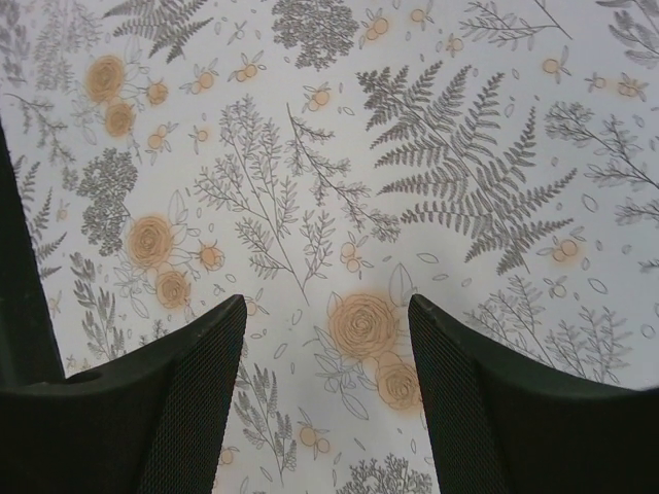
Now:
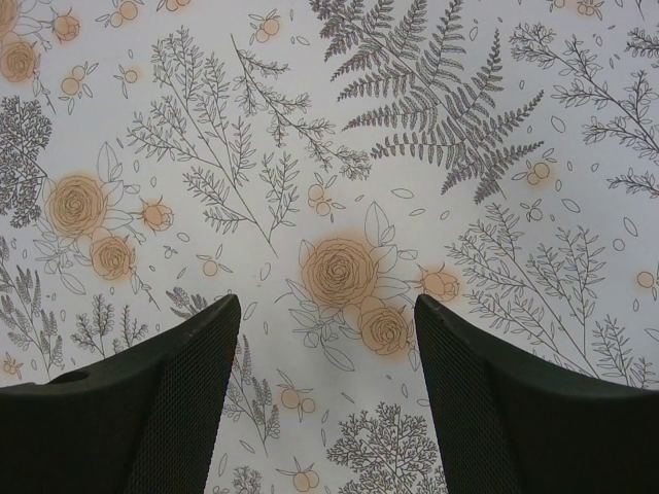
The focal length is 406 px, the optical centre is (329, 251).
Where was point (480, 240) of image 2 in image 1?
[500, 310]
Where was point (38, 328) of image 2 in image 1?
[110, 342]
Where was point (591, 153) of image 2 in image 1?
[623, 235]
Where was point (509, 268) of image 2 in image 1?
[527, 341]
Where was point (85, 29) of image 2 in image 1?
[171, 95]
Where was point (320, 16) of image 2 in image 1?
[366, 90]
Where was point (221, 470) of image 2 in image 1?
[242, 492]
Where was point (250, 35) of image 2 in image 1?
[303, 104]
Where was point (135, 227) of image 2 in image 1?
[193, 265]
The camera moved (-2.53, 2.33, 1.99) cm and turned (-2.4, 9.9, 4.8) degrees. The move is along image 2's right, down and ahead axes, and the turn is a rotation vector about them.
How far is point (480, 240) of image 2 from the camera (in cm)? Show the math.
Same point in image 1: (500, 310)
Lens distortion: small
Without the rotation = (500, 310) rotated by (2.4, -9.9, -4.8) degrees = (425, 279)
Shift in x = 425 - 480 = -55 px
Pixels from centre = 425 - 329 = 96 px
Depth = (focal length * move right - pixels from centre * move ahead) / shift = (406 * (-2.53) - 96 * 1.99) / (-55) = (-1027.18 - 191.04) / (-55) = -1218.22 / (-55) = 22.1 cm
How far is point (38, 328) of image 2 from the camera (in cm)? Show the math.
Same point in image 1: (110, 342)
Lens distortion: small
Without the rotation = (110, 342) rotated by (2.4, -9.9, -4.8) degrees = (21, 357)
Shift in y = 357 - 328 = 29 px
Pixels from centre = 357 - 251 = 106 px
Depth = (focal length * move down - pixels from centre * move ahead) / shift = (406 * 2.33 - 106 * 1.99) / 29 = (945.98 - 210.94) / 29 = 735.04 / 29 = 25.3 cm
